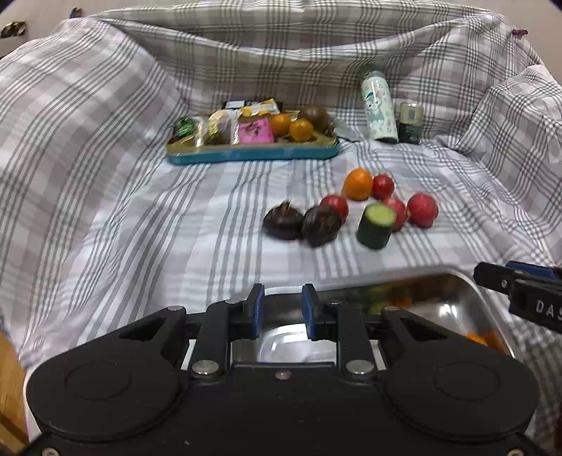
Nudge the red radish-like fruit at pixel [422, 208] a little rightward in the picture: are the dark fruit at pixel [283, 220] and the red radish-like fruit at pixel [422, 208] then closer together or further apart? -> further apart
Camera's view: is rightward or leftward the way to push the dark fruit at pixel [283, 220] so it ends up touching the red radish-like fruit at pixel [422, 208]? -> rightward
